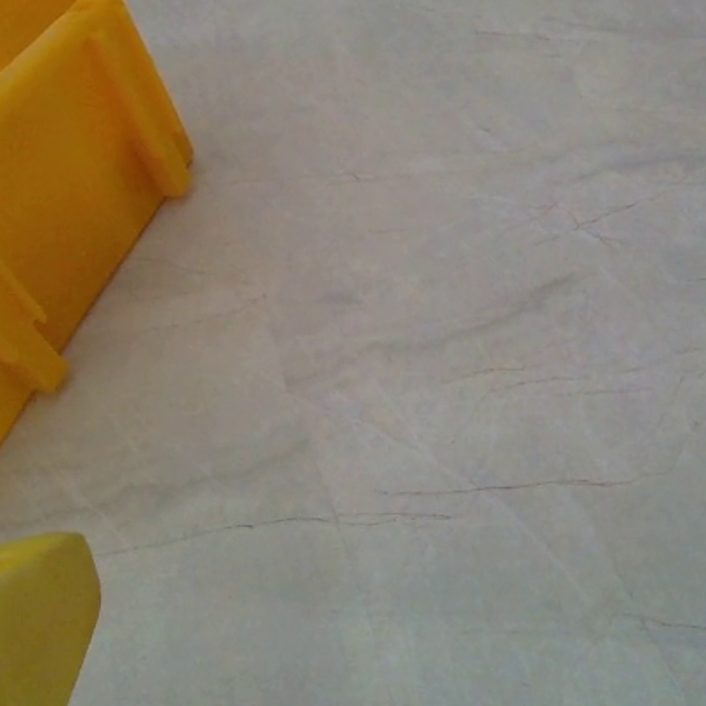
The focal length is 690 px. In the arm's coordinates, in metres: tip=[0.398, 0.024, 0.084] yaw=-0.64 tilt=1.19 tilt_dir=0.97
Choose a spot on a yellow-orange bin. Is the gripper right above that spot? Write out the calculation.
Yellow-orange bin: pixel (33, 145)
Going straight down, the gripper lands at: (470, 692)
Offset right in the picture ≈ -0.115 m
Offset up in the picture ≈ 0.130 m
Picture right, in the arm's axes = (cos(yaw), sin(yaw)) = (cos(-0.64), sin(-0.64)) = (0.802, -0.597)
Picture up, in the arm's axes = (-sin(yaw), cos(yaw)) = (0.597, 0.802)
Move = offset right × picture right + offset up × picture up = -0.115 × (0.802, -0.597) + 0.130 × (0.597, 0.802) = (-0.015, 0.173) m
New position = tip + move = (0.398, 0.024) + (-0.015, 0.173) = (0.383, 0.197) m
Distance to move = √((-0.015)² + 0.173²) = 0.174 m
Lined up (within 0.02 m)? 0.174 ≥ 0.02, so no
